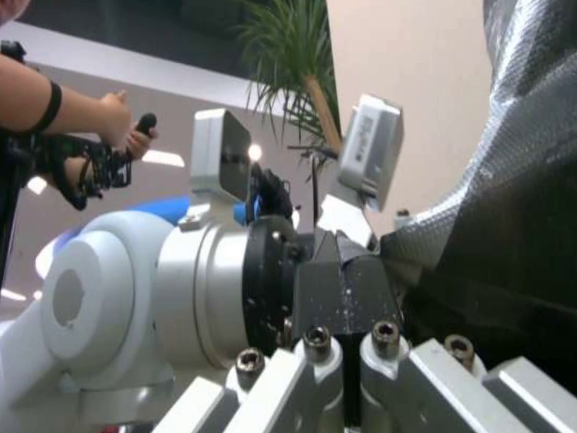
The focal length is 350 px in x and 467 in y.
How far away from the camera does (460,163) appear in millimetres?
513

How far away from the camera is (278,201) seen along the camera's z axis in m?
1.326

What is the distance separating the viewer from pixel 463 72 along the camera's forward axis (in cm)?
51.6

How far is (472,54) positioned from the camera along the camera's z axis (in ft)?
1.646

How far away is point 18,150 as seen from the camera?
2.964ft
